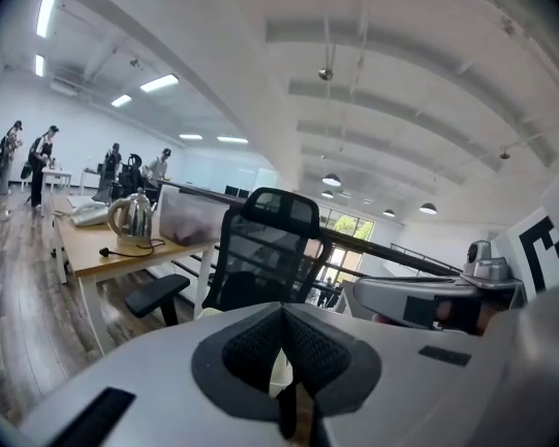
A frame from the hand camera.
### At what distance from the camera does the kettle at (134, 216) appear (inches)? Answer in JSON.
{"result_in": 20.1}

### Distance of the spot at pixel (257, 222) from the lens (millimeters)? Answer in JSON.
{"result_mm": 717}

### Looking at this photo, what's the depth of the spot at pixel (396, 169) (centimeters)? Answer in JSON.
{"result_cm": 460.2}

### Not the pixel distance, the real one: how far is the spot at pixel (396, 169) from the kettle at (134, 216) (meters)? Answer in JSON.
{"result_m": 6.488}

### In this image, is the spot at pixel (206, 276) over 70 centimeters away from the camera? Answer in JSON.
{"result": true}

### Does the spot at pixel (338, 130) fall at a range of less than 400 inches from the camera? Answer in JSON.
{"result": true}

